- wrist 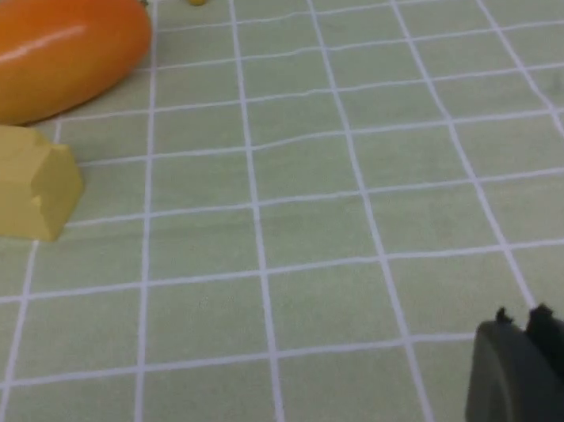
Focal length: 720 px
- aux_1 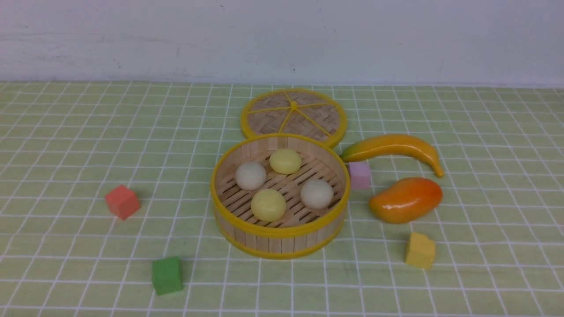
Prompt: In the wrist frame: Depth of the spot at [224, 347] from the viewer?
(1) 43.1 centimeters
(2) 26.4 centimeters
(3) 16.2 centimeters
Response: 2

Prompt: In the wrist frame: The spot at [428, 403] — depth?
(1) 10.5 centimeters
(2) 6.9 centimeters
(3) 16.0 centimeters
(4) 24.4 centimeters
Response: 4

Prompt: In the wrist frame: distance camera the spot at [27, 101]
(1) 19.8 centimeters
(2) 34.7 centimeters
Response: 2

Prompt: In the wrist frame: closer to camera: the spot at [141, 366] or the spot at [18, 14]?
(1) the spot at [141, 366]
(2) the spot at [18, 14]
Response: 1

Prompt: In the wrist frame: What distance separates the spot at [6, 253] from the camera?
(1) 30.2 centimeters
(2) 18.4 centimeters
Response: 1

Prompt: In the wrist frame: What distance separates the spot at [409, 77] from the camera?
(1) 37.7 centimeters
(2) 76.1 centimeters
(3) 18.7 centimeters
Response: 1

